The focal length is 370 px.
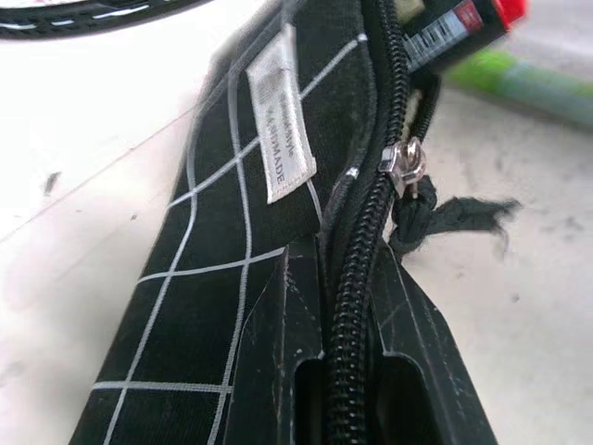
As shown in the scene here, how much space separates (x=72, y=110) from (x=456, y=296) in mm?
233

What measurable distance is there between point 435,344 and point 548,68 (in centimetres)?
23.5

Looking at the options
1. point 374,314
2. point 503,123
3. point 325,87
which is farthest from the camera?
point 503,123

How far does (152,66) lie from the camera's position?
0.248m

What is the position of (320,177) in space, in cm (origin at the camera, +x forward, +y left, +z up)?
(10.4, -0.7, 1.3)

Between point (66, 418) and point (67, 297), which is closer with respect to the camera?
point (66, 418)

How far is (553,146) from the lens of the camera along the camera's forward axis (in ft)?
0.595

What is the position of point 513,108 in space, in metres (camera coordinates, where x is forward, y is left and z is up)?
(0.203, -0.121, 0.065)

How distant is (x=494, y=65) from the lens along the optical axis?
0.705ft

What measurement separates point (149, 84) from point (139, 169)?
0.079m

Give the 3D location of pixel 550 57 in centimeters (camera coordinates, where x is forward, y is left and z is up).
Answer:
(22.6, -15.9, 10.4)

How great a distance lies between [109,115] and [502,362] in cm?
23.1

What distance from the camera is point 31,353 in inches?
5.03

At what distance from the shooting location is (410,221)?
0.081m

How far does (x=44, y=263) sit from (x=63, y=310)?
27 millimetres

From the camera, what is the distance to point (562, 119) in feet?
0.633

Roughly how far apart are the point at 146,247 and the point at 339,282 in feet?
0.369

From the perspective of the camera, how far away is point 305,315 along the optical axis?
0.207 feet

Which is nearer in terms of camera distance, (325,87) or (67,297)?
(325,87)

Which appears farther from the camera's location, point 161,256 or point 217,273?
point 161,256

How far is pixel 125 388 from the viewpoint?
0.115 m

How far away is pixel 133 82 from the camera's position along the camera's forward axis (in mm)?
236

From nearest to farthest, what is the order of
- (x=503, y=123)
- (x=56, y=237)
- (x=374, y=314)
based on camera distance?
(x=374, y=314) → (x=56, y=237) → (x=503, y=123)
